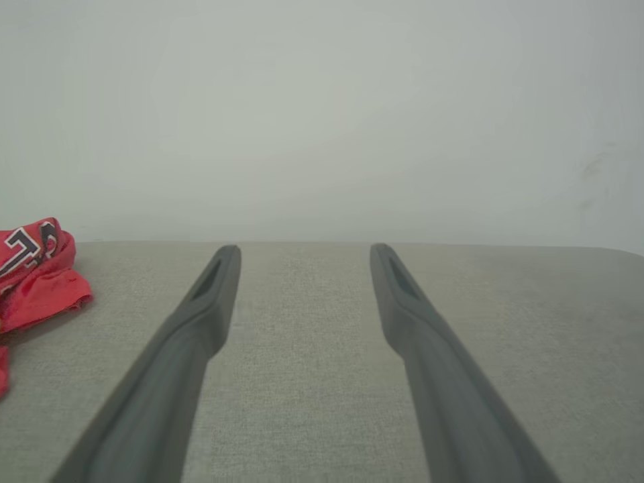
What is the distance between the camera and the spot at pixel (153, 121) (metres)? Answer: roughly 0.565 metres
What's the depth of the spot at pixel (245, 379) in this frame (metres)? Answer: roughly 0.259 metres
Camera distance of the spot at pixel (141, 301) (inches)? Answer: roughly 13.1 inches
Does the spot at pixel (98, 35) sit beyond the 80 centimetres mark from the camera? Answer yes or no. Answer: no
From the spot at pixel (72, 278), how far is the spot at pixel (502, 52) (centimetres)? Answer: roughly 75.6 centimetres
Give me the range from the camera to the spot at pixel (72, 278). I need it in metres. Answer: roughly 0.336 metres
